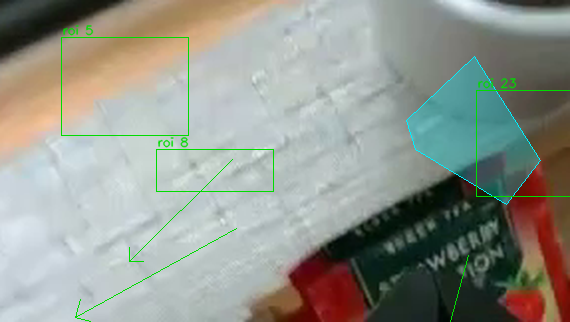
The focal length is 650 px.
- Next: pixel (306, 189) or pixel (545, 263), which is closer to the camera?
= pixel (545, 263)
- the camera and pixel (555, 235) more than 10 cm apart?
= yes
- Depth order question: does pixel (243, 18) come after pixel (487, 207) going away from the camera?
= yes
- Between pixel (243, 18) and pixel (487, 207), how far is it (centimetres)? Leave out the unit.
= 13.9
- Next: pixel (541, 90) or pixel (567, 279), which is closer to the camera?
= pixel (567, 279)
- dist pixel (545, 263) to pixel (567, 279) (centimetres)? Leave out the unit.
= 1.0
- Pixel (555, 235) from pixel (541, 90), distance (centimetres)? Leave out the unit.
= 5.7
